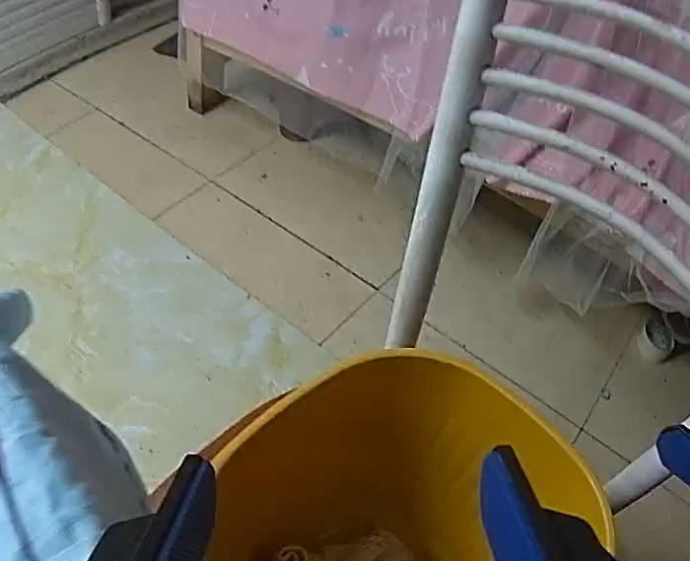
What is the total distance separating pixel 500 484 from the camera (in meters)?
0.107

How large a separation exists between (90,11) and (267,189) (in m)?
0.960

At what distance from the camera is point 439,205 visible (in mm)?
501

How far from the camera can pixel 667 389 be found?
1166 mm

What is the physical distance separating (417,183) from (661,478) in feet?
2.960

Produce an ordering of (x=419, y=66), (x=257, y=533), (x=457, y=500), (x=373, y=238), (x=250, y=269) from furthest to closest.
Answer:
1. (x=373, y=238)
2. (x=250, y=269)
3. (x=419, y=66)
4. (x=457, y=500)
5. (x=257, y=533)

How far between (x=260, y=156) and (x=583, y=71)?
0.836 meters

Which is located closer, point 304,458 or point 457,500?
point 304,458

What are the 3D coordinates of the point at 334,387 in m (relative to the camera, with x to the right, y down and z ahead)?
(-0.006, 0.065, 0.362)

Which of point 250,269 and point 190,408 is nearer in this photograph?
point 190,408

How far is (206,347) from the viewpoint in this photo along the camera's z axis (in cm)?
113.0

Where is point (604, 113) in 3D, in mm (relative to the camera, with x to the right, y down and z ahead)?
(183, -120, 390)

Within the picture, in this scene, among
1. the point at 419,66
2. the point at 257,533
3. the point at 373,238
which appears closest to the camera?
the point at 257,533

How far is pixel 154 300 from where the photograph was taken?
1190mm

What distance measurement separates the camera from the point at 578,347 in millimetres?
1207

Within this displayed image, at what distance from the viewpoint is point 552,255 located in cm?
111.7

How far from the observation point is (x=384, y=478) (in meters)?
0.471

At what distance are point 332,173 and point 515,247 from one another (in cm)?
48.4

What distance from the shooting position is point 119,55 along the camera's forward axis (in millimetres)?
1805

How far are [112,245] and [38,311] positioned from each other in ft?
0.741

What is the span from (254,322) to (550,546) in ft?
3.664

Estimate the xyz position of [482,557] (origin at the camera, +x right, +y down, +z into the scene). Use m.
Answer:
(0.115, 0.229, 0.457)

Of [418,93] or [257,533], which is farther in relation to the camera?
[418,93]
